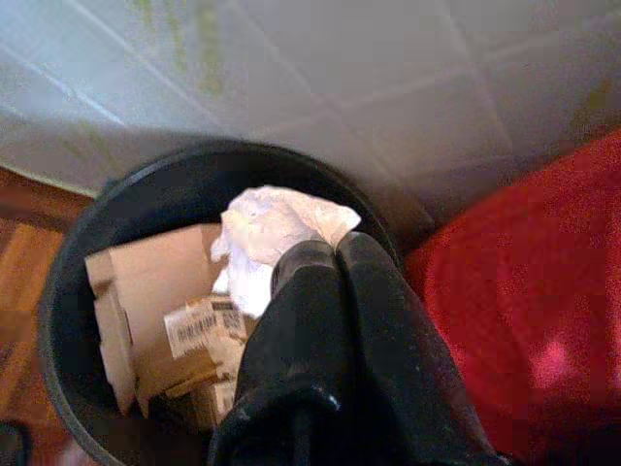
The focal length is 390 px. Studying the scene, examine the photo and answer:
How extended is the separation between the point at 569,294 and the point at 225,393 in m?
0.329

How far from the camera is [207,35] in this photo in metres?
0.267

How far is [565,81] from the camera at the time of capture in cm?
24.9

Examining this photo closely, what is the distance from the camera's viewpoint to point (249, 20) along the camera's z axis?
0.814ft

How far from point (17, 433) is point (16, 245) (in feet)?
0.904

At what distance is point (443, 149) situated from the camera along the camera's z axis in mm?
344

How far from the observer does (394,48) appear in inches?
9.78

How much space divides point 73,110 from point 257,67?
9.24 inches

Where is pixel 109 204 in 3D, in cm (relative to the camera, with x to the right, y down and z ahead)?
(-18.4, -2.2, 35.8)

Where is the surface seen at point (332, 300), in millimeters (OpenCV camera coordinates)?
(4, 12, 64)

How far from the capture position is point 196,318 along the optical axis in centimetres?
42.0

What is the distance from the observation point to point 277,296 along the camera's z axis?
67 mm

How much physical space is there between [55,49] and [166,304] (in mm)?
250

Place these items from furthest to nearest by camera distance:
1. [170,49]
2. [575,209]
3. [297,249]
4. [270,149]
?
[270,149], [170,49], [575,209], [297,249]

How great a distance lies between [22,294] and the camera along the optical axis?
0.610 metres

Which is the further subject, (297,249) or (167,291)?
(167,291)

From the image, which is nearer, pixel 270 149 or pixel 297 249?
pixel 297 249

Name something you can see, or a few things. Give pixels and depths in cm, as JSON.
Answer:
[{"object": "crumpled white tissue", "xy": [277, 228], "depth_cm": 12.0}]
